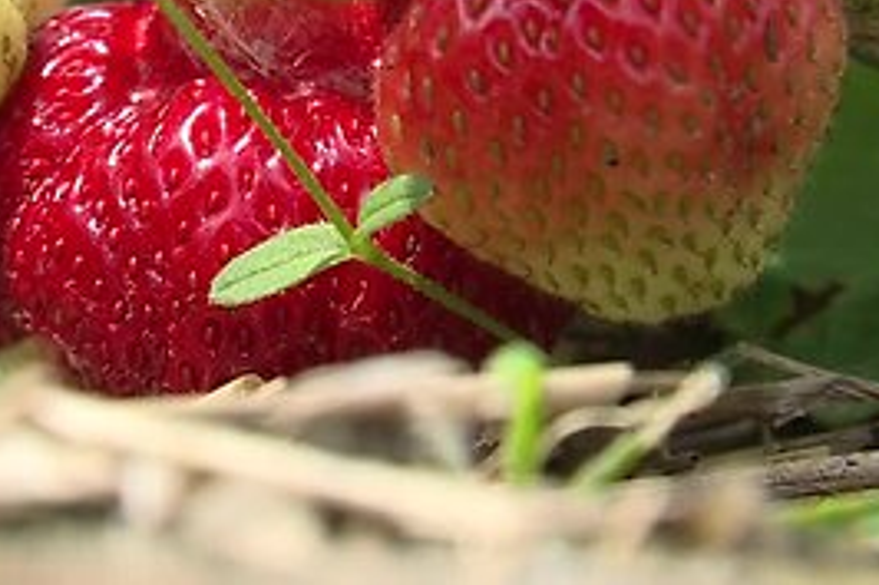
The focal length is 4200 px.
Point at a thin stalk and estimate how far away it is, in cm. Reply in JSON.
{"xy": [203, 47], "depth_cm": 26.0}
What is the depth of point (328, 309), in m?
0.279
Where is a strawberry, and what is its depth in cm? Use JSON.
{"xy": [180, 206], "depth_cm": 28.0}
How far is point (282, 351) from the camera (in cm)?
28.0
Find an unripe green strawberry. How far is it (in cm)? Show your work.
Pixel: (616, 97)
Edges: (381, 140), (844, 54)
Size in pixels = sqrt((844 - 381)**2 + (140 - 54)**2) = 471 px
Real size ~ 3.0 cm
Depth = focal length * real size / size in pixels = 4200 * 3.0 / 471 = 26.8 cm
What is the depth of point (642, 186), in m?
0.262
